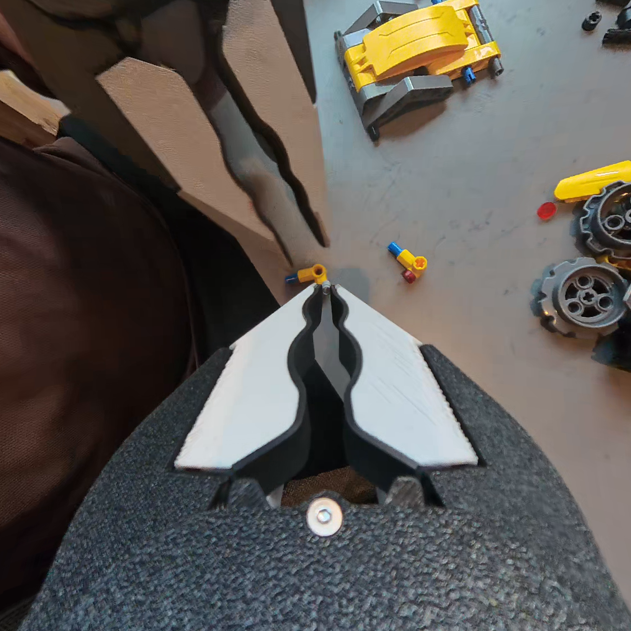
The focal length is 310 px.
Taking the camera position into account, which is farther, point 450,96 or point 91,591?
point 450,96

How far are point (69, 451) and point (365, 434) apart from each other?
0.690 ft

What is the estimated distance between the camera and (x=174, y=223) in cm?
30.2

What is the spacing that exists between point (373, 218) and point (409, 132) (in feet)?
0.176

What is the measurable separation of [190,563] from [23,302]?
0.197m

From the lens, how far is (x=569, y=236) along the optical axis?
158 millimetres

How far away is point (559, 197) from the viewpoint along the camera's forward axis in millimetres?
153

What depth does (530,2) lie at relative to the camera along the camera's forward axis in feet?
0.558

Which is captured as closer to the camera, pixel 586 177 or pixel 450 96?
pixel 586 177

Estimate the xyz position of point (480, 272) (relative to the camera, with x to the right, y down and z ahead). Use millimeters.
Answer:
(90, -23, 165)

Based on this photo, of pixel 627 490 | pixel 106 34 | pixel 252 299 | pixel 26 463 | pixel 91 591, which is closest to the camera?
pixel 91 591

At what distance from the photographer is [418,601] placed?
0.041 m

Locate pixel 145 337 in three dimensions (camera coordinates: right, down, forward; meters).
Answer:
(-0.126, 0.017, 0.236)

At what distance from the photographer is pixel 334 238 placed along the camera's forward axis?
0.181 metres

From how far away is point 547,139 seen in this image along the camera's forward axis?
6.44 inches

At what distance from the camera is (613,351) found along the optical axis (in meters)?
0.147

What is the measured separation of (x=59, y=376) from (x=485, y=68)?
0.989ft

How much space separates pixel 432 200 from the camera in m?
0.172

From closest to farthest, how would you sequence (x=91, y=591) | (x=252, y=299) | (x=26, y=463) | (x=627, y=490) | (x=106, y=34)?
(x=91, y=591)
(x=106, y=34)
(x=627, y=490)
(x=26, y=463)
(x=252, y=299)

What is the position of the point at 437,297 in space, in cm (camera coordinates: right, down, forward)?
(6.8, -1.0, 16.8)

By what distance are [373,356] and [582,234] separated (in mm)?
141

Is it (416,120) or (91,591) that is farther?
(416,120)

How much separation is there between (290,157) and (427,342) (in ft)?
0.378
